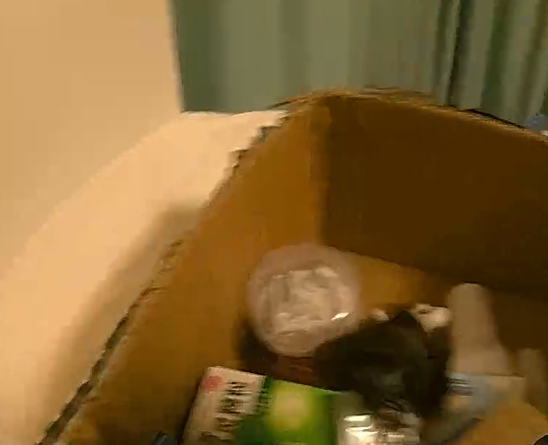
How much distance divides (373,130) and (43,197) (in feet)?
0.973

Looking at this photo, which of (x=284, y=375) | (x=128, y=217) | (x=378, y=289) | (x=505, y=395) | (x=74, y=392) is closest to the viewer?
(x=505, y=395)

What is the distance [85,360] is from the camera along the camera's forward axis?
28.7cm

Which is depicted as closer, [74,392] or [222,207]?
[222,207]

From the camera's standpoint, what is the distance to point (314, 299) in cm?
23.3

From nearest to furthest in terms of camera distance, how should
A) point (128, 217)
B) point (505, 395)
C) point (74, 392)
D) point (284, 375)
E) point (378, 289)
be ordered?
point (505, 395), point (284, 375), point (74, 392), point (378, 289), point (128, 217)

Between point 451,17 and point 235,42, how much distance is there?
1.319m

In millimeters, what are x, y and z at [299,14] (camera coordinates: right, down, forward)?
(33, -400, 781)

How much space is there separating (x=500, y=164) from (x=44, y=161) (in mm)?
368

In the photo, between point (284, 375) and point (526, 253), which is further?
point (526, 253)

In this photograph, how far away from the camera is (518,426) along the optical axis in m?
0.151

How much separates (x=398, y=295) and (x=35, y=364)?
277 mm

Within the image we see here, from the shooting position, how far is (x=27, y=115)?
336 millimetres

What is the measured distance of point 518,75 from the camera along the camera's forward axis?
162.4cm

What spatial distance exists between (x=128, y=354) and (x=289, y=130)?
15.0 cm

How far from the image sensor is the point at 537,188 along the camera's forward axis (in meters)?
0.241

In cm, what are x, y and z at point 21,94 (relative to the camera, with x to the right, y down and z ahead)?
(-21.6, -11.7, 32.2)

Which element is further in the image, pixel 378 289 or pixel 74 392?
pixel 378 289

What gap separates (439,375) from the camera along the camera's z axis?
0.671 feet

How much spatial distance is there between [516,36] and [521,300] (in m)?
1.708

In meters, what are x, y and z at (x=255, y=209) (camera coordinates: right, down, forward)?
(-0.010, -0.007, 0.231)

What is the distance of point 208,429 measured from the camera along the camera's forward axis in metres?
0.176

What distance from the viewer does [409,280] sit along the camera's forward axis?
318mm
